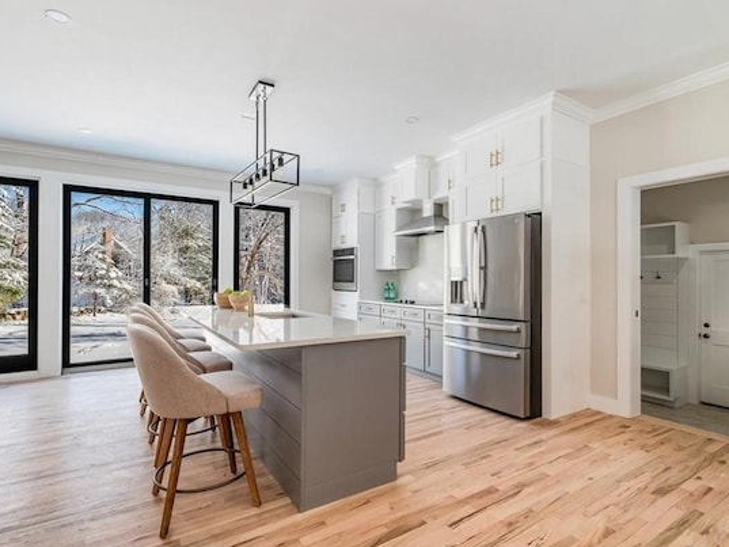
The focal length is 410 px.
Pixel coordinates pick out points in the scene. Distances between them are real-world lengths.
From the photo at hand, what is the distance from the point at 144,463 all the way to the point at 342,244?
4.22 metres

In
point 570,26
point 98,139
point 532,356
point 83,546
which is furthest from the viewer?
point 98,139

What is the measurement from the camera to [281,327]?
97.6 inches

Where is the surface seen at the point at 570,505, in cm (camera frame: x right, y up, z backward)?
(107, -121, -211)

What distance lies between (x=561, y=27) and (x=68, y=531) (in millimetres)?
3697

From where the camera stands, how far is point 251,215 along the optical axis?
615 cm

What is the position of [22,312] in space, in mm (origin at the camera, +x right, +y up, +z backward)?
(-3878, -448, -4805)

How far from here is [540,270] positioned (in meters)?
3.47

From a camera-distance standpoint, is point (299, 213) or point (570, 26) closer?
point (570, 26)

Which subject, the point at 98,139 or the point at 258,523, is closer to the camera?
the point at 258,523

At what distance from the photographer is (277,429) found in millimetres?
2372

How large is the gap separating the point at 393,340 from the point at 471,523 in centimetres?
98

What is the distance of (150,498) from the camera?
7.28 feet

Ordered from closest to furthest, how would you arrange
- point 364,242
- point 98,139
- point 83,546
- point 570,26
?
1. point 83,546
2. point 570,26
3. point 98,139
4. point 364,242

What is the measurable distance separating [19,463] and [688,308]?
18.8 ft

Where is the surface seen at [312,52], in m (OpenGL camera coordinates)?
(-0.34, 1.45, -2.74)

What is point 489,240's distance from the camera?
11.9 feet

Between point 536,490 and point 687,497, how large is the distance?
0.79 meters

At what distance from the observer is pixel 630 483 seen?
2320 mm

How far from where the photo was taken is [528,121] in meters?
3.55

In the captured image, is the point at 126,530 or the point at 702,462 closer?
the point at 126,530

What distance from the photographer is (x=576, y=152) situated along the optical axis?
3.60 metres

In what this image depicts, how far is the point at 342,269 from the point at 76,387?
139 inches
